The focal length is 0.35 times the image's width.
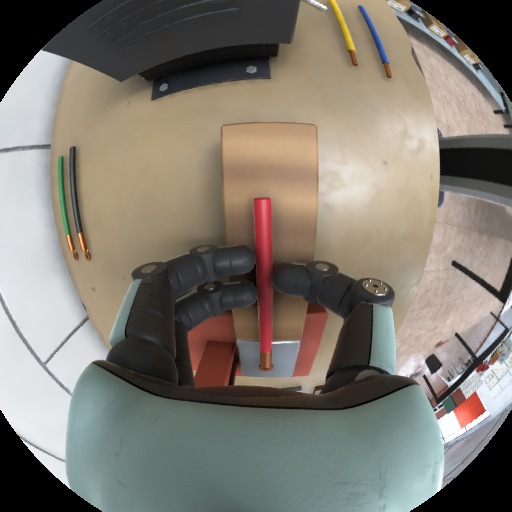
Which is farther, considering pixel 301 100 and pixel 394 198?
pixel 394 198

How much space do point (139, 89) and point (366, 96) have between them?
274 mm

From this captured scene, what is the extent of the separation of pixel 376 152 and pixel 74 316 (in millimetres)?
615

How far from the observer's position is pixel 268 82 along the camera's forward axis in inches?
4.89

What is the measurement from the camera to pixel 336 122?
13.7 centimetres

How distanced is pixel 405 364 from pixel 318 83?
2955mm

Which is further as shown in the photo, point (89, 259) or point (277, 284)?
point (89, 259)

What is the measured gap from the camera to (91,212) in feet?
0.614

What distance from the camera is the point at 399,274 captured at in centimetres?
19.5

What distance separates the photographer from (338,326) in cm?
23.2

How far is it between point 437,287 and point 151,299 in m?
2.066

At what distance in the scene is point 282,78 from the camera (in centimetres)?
12.1

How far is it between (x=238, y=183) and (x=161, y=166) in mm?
114

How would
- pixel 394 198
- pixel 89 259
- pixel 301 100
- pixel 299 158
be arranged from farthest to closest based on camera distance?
pixel 89 259, pixel 394 198, pixel 301 100, pixel 299 158

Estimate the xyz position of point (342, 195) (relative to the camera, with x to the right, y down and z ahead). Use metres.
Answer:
(0.091, -0.063, 0.166)

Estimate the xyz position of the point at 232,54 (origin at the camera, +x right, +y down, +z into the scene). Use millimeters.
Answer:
(-25, -212, 101)

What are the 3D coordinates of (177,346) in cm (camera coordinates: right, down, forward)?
(-4.0, 4.6, 7.8)

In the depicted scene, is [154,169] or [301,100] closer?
[301,100]

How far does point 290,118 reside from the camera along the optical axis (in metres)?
0.140

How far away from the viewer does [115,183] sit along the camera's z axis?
0.171m

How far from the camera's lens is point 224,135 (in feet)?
0.349

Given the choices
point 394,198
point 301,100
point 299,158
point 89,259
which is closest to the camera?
point 299,158

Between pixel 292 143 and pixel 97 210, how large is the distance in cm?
27.0
